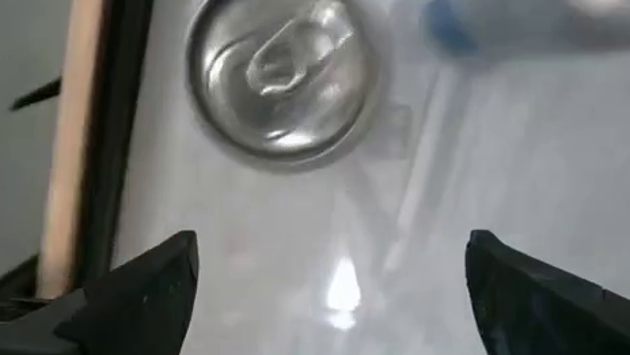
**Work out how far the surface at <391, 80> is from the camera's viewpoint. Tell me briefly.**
Roughly 9.4 in.

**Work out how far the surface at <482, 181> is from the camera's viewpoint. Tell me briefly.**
Roughly 9.8 in.

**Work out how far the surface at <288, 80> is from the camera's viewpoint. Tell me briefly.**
Roughly 9.5 in.

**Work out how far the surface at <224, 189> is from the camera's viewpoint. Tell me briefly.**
Roughly 10.0 in.

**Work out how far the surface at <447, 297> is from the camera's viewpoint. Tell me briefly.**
Roughly 10.4 in.

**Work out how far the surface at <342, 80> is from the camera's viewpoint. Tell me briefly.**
Roughly 9.5 in.

